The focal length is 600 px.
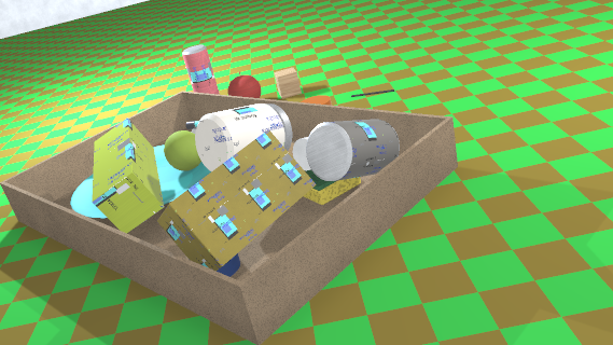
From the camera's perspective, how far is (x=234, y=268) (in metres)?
0.717

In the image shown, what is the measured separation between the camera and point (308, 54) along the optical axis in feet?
5.001

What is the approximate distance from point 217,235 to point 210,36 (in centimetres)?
145.4

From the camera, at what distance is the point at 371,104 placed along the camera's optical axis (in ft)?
3.703

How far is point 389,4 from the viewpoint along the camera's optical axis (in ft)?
5.942

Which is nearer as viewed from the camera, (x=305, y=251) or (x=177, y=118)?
(x=305, y=251)

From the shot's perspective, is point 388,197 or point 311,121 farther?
point 311,121

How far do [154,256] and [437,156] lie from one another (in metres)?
0.386

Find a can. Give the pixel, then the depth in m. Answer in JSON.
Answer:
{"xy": [199, 70], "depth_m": 1.254}

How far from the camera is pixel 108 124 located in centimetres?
136.8

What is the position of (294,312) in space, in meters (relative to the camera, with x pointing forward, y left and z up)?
(0.634, 0.013, -0.148)

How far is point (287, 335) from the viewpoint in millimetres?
606

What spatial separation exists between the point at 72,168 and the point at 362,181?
531 millimetres

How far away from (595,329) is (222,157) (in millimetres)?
477

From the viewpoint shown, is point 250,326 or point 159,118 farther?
point 159,118

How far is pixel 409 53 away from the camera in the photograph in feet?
4.431

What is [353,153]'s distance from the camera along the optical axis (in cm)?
73.1

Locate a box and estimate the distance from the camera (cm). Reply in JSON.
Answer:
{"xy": [235, 202], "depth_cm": 67.6}

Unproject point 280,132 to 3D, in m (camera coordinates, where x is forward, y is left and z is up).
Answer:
(0.850, 0.037, 0.057)
